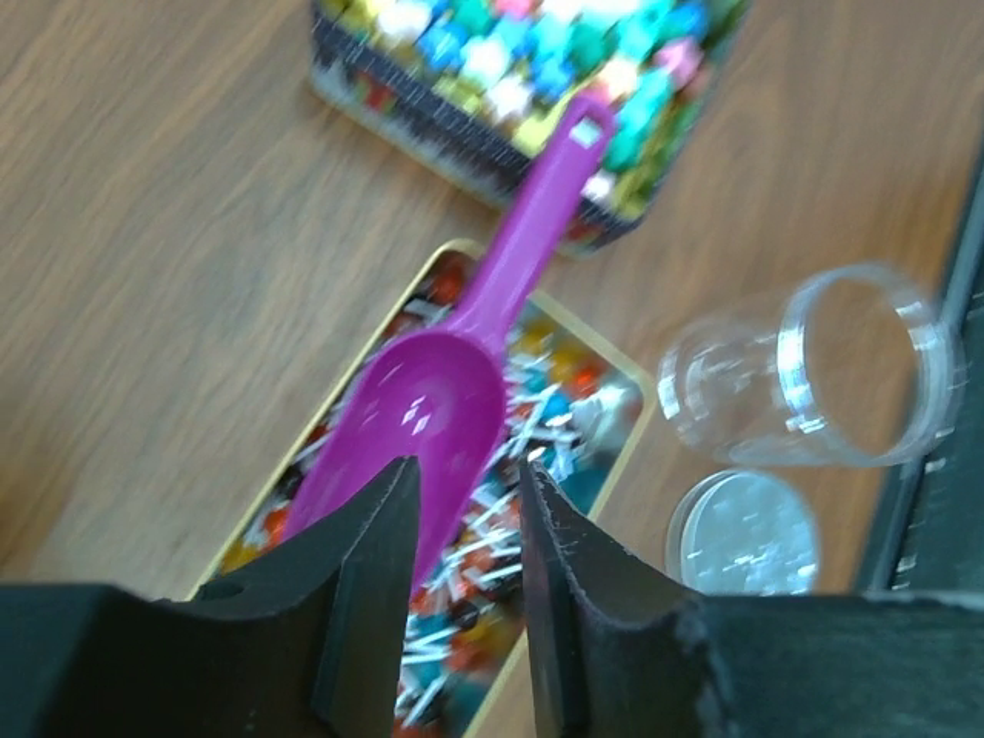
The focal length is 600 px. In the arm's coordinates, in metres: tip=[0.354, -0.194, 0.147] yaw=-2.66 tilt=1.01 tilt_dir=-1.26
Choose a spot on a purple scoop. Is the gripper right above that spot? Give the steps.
Purple scoop: pixel (428, 400)
Where the gripper would land: (405, 467)
Gap right in the picture ≈ 0.004 m
Gap up in the picture ≈ 0.026 m
Picture right, in the arm's axes = (cos(yaw), sin(yaw)) = (cos(-2.66), sin(-2.66)) = (-0.886, -0.463)
Picture up, in the arm's axes = (-sin(yaw), cos(yaw)) = (0.463, -0.886)
Move = gap right × picture right + gap up × picture up = 0.004 × (-0.886, -0.463) + 0.026 × (0.463, -0.886) = (0.008, -0.025) m
Goal = tip + move = (0.354, -0.194) + (0.008, -0.025) = (0.362, -0.219) m
Distance to move = √(0.008² + (-0.025)²) = 0.026 m
Lined up (within 0.02 m)? 0.026 ≥ 0.02, so no
